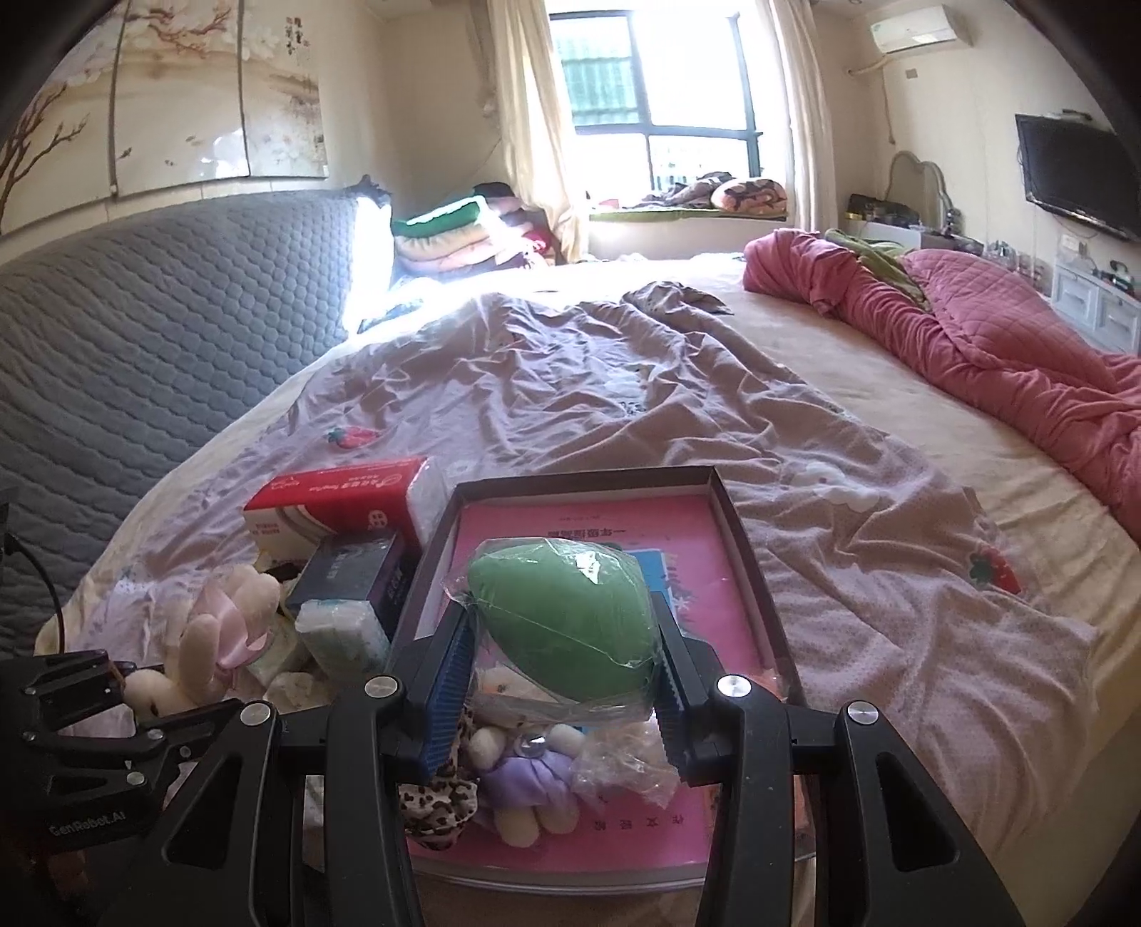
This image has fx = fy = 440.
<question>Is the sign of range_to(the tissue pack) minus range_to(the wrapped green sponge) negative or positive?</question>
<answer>Positive</answer>
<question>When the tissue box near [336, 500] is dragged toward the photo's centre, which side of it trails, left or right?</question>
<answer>Left</answer>
